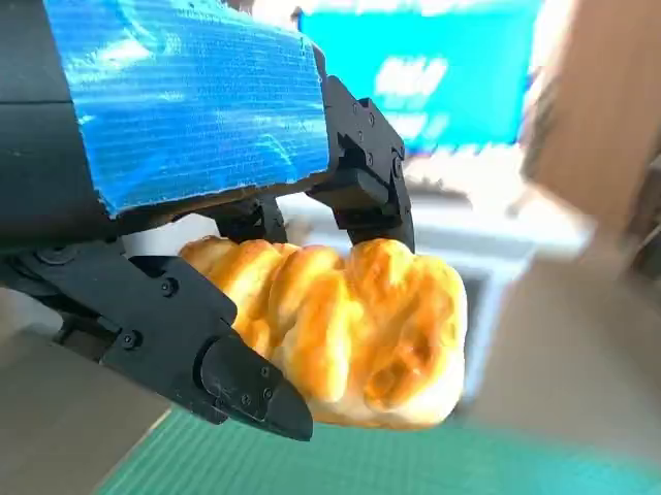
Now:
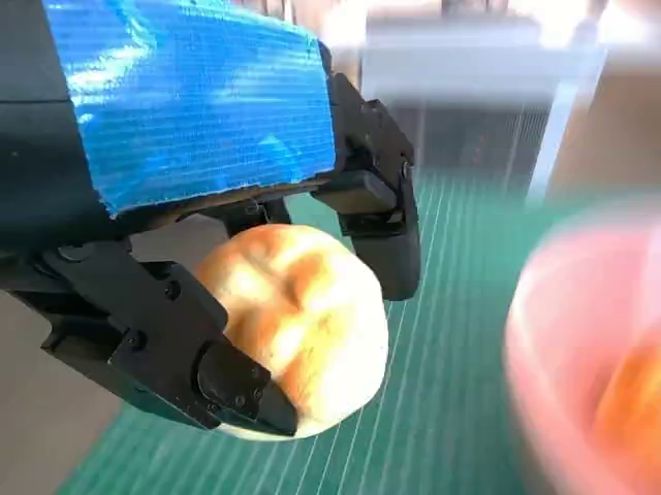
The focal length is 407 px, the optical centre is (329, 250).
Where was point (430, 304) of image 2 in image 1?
out of view
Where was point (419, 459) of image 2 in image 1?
out of view
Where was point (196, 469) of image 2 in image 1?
out of view
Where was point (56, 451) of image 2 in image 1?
out of view
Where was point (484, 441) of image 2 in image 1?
out of view
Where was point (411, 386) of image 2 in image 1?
out of view
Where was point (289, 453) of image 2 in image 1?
out of view
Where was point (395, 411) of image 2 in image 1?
out of view
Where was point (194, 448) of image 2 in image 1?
out of view
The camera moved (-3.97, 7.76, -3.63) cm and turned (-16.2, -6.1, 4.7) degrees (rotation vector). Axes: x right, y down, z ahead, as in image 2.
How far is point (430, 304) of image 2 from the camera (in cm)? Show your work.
Match in image 1: out of view, so can't triangulate
Depth: about 31.1 cm
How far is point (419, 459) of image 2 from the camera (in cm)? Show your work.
Match in image 1: out of view, so can't triangulate
Depth: about 21.4 cm
